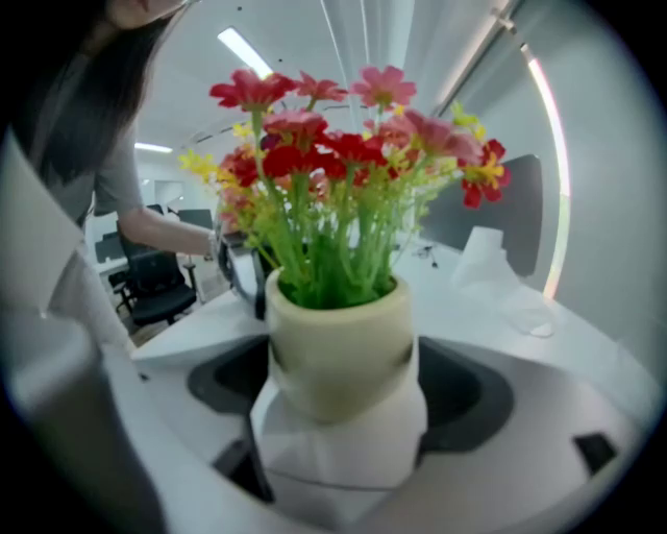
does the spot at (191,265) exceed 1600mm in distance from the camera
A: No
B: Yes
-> A
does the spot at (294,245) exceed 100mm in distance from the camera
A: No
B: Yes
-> A
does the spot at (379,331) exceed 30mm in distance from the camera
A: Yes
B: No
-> A
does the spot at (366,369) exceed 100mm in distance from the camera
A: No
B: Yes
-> A
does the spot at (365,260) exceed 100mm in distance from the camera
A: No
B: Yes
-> A
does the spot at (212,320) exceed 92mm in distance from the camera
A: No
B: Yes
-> B
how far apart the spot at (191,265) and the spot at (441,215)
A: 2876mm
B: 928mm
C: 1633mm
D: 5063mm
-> C
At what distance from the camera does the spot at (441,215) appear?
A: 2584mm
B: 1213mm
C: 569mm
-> C
